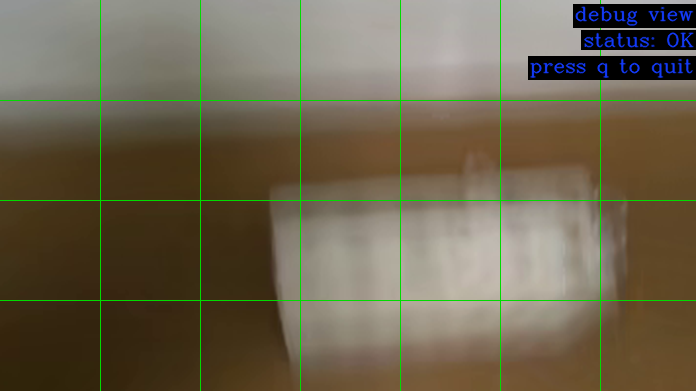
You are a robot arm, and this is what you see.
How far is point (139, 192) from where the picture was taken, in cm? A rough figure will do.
approximately 49cm
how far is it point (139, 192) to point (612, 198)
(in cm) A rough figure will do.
approximately 38cm
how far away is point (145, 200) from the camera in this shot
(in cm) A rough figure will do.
approximately 49cm
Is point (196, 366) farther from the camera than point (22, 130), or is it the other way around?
point (22, 130)
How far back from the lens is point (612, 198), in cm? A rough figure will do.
approximately 51cm
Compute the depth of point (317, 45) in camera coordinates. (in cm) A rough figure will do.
approximately 43cm
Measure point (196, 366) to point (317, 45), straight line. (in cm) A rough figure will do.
approximately 23cm
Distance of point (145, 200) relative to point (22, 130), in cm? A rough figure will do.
approximately 13cm
